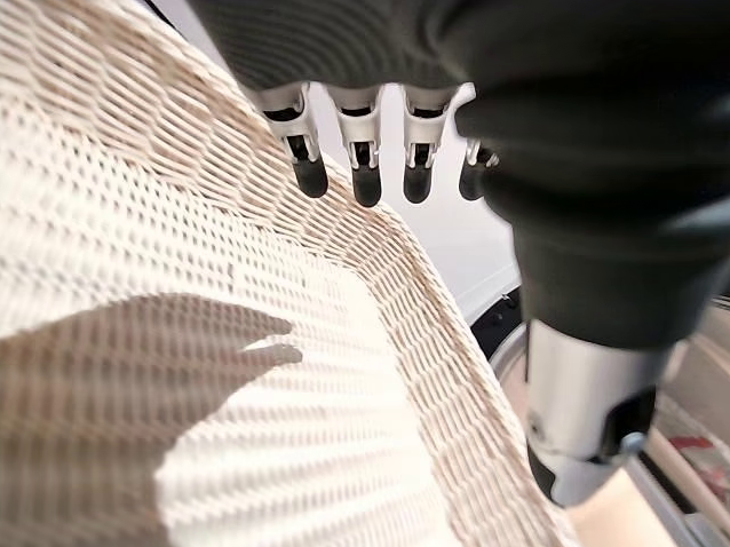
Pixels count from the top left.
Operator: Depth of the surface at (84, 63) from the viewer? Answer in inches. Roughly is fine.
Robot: It's 7 in away.
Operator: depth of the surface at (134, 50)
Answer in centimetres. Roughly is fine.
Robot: 19 cm or so.
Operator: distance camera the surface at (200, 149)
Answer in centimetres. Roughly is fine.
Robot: That's 22 cm.
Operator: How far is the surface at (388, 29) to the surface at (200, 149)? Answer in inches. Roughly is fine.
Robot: Close to 7 in.
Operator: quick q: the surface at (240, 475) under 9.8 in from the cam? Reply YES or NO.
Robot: YES.
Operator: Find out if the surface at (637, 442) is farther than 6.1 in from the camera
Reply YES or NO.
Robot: NO.
